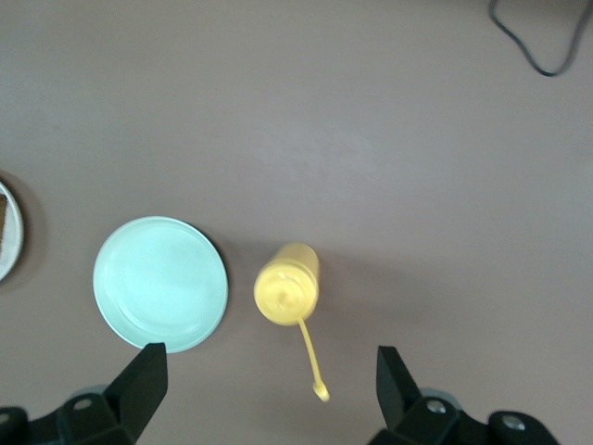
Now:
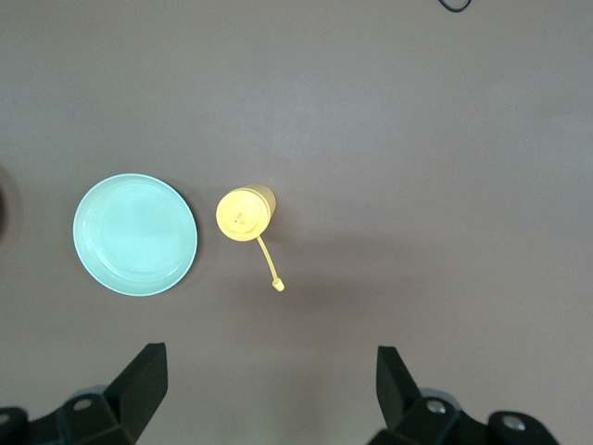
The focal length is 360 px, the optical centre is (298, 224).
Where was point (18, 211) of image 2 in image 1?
[41, 242]
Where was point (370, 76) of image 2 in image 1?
[440, 136]
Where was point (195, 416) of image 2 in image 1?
out of view
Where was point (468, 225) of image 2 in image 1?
[540, 317]
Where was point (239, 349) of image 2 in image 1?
[257, 425]
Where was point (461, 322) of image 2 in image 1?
hidden
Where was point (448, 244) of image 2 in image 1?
[514, 336]
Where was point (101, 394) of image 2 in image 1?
on the gripper
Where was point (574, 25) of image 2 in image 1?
out of view
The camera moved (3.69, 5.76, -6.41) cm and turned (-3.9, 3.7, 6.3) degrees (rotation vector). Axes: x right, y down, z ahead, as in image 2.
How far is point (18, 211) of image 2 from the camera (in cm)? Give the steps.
In image 1: (41, 242)
Lens distortion: small
With the camera's turn undone = (41, 242) rotated by (3.9, -3.7, -6.3) degrees = (8, 249)
Shift in y = 249 - 211 = 38 px
Pixels from centre = 249 - 224 = 25 px
Depth = (focal length * move down - pixels from centre * move ahead) / shift = (360 * 5.76 - 25 * (-6.41)) / 38 = (2073.6 - (-160.25)) / 38 = 2233.85 / 38 = 58.8 cm
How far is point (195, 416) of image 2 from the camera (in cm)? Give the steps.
In image 1: out of view, so can't triangulate
Depth by eye: about 63.9 cm
